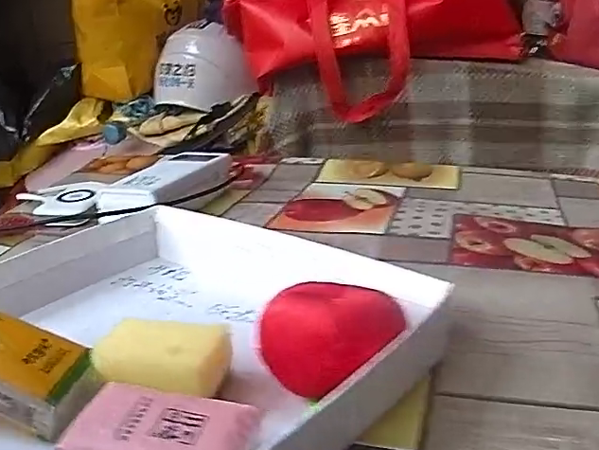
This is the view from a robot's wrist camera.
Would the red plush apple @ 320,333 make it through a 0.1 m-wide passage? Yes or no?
Yes.
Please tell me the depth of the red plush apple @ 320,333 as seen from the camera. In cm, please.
I'd say 25.0 cm.
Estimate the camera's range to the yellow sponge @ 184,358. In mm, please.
Approximately 261 mm.
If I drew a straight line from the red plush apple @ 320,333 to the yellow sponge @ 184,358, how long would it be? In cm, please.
roughly 6.3 cm
